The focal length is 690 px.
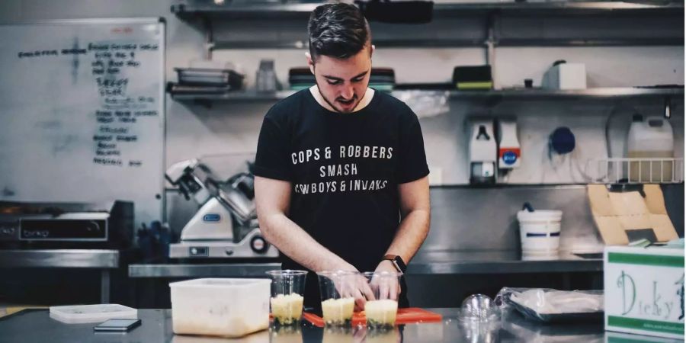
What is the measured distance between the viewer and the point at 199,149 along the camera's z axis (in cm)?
370

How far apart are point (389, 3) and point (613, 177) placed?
59.9 inches

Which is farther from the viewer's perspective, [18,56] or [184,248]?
[18,56]

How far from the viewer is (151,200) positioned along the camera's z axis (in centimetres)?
369

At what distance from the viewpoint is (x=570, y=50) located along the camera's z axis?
3.70 m

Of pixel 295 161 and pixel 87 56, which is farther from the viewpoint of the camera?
pixel 87 56

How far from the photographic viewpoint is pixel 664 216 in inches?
136

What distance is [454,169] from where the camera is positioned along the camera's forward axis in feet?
12.1

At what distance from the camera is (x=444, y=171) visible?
369cm

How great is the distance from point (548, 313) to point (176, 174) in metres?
2.10

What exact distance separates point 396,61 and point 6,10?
7.11 feet

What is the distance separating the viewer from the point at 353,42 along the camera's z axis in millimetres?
1664

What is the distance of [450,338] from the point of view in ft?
4.45

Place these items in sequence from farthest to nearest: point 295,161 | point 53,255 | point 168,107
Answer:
point 168,107, point 53,255, point 295,161

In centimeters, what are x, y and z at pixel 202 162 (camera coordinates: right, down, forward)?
(-69, -4, 339)

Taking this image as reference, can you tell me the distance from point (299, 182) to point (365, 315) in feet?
1.88

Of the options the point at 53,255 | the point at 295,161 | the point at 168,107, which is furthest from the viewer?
the point at 168,107

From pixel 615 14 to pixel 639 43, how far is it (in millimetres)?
209

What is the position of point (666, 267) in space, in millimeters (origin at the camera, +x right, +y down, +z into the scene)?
(637, 190, 1358)

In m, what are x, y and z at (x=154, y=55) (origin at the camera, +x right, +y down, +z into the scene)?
(-1.02, -0.63, 3.72)

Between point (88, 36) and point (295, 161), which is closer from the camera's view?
point (295, 161)

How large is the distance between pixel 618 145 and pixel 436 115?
99 centimetres

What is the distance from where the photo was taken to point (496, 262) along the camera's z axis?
9.99 ft
